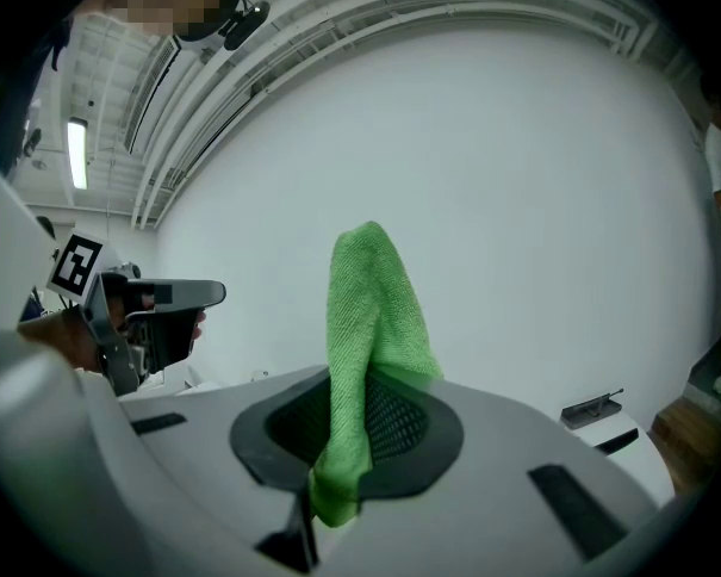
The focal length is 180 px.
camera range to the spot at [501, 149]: 0.459 m.
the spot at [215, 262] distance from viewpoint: 1.147 m.
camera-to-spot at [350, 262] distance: 0.100 m.
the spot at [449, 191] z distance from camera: 0.550 m.
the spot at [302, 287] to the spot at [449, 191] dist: 0.724 m.
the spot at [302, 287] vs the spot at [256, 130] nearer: The spot at [302, 287].
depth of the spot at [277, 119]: 0.880 m.
